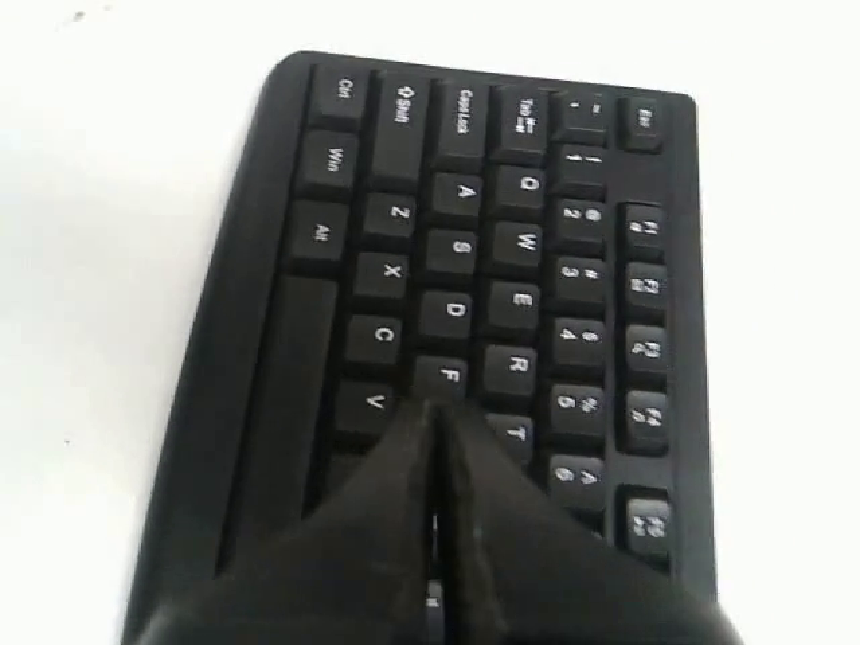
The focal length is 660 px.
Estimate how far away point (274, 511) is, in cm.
16.4
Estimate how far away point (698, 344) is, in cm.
18.9
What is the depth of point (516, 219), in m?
0.197
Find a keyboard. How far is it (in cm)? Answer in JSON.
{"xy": [444, 234], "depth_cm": 19.0}
